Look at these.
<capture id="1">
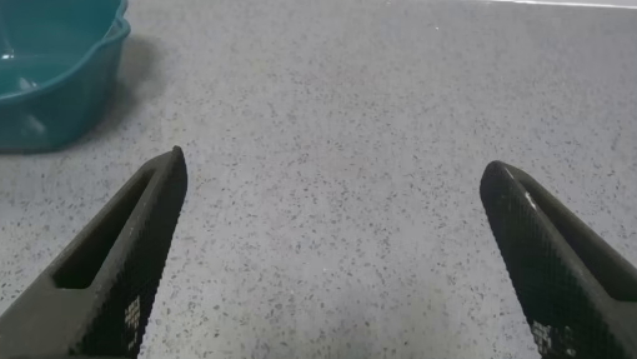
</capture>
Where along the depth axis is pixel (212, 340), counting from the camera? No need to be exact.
9 inches

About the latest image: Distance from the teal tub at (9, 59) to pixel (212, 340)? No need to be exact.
16 inches

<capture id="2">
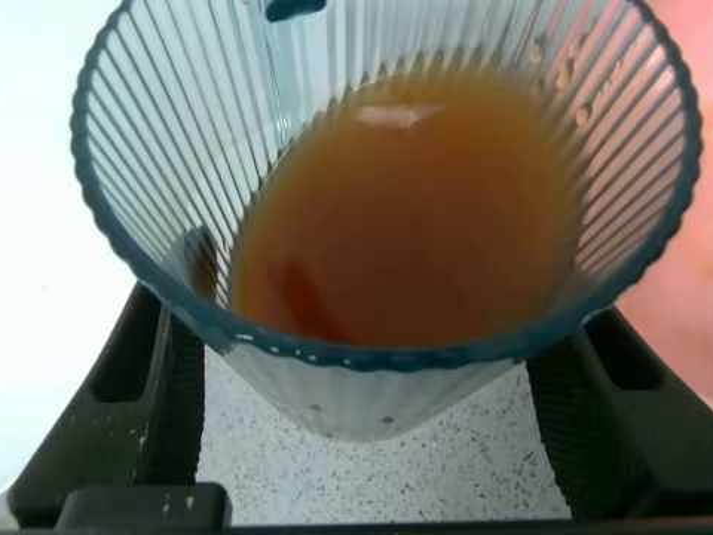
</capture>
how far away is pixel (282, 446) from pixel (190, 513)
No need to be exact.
12 inches

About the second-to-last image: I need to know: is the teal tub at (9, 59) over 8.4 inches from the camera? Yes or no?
yes

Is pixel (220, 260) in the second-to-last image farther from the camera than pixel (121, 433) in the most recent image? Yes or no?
yes

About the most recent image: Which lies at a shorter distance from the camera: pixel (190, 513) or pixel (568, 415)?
pixel (190, 513)

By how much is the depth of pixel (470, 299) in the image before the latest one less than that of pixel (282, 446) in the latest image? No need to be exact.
3 inches

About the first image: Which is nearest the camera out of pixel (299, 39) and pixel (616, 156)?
pixel (616, 156)

